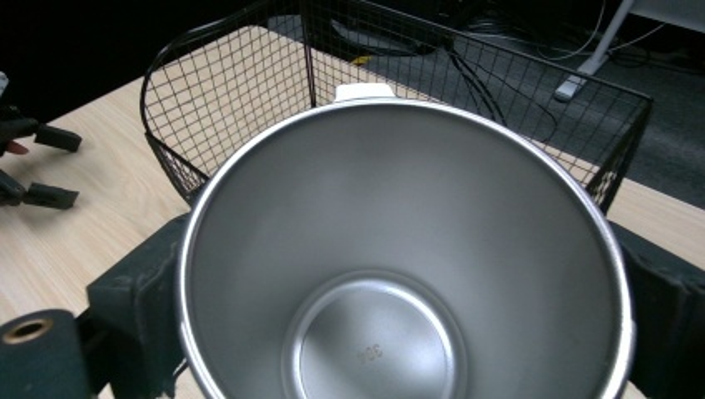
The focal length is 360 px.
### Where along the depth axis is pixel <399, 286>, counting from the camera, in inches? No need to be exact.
4 inches.

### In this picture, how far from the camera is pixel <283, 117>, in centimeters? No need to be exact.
Somewhere near 48 centimeters.

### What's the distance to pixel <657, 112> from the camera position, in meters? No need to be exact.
1.39 meters or so.

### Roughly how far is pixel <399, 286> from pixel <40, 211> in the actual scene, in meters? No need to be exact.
About 0.45 meters apart.

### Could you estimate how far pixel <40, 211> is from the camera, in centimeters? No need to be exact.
I'd estimate 39 centimeters.

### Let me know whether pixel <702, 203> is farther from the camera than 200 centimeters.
no

